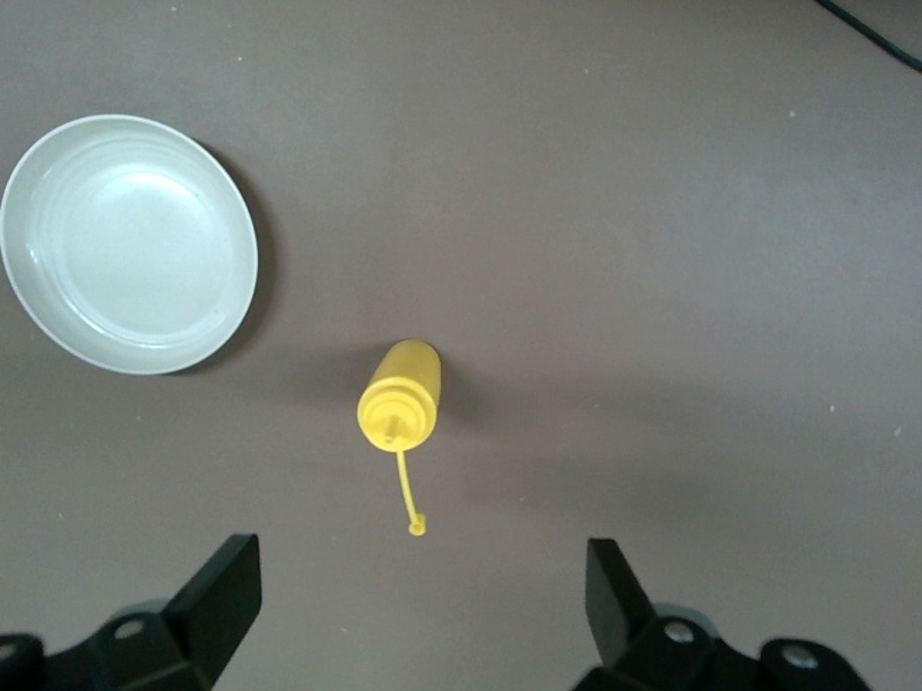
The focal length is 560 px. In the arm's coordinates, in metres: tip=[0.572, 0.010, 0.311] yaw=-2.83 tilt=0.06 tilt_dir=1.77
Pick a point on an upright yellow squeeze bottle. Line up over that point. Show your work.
Upright yellow squeeze bottle: pixel (399, 396)
Where the gripper would land: (450, 354)
Offset right in the image ≈ -0.027 m
Offset up in the image ≈ 0.000 m
Image right, in the arm's axes = (cos(yaw), sin(yaw)) = (cos(-2.83), sin(-2.83)) = (-0.952, -0.307)
Image up, in the arm's axes = (-sin(yaw), cos(yaw)) = (0.307, -0.952)
Move = offset right · image right + offset up · image up = -0.027 · (-0.952, -0.307) + 0.000 · (0.307, -0.952) = (0.026, 0.008) m
Target = tip + move = (0.572, 0.010) + (0.026, 0.008) = (0.598, 0.018) m
Distance to move = √(0.026² + 0.008²) = 0.027 m
Lined up already (within 0.02 m)? 0.027 ≥ 0.02, so no
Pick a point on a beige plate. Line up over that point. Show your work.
Beige plate: pixel (127, 242)
Where the gripper would land: (450, 354)
Offset right in the image ≈ -0.259 m
Offset up in the image ≈ 0.097 m
Image right, in the arm's axes = (cos(yaw), sin(yaw)) = (cos(-2.83), sin(-2.83)) = (-0.952, -0.307)
Image up, in the arm's axes = (-sin(yaw), cos(yaw)) = (0.307, -0.952)
Move = offset right · image right + offset up · image up = -0.259 · (-0.952, -0.307) + 0.097 · (0.307, -0.952) = (0.276, -0.013) m
Target = tip + move = (0.572, 0.010) + (0.276, -0.013) = (0.848, -0.003) m
Distance to move = √(0.276² + (-0.013)²) = 0.276 m
Lined up already (within 0.02 m)? 0.276 ≥ 0.02, so no
